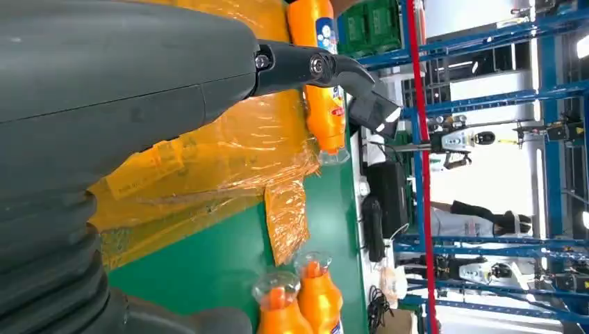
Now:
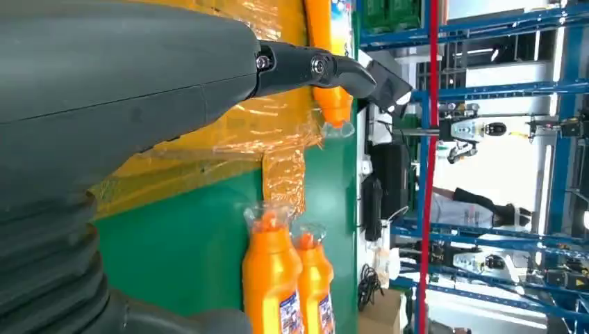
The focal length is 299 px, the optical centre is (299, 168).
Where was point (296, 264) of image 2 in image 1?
[304, 294]
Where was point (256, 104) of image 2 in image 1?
[255, 140]
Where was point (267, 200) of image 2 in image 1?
[271, 233]
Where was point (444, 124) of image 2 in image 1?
[435, 137]
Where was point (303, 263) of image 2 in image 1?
[312, 292]
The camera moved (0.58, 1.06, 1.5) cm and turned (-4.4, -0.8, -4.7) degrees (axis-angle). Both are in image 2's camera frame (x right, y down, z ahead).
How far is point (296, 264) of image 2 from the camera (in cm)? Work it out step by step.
In image 1: (304, 294)
Lens distortion: small
With the camera's turn undone = (304, 294) rotated by (4.4, 0.8, 4.7) degrees = (299, 268)
Parallax in y = 268 - 264 = 4 px, too small to triangulate
Depth ≈ 38.7 cm
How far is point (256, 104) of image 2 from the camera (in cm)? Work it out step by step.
In image 1: (255, 140)
Lens distortion: small
With the camera's turn undone = (255, 140) rotated by (4.4, 0.8, 4.7) degrees = (262, 113)
Parallax in y = 113 - 104 = 9 px, too small to triangulate
Depth ≈ 39.6 cm
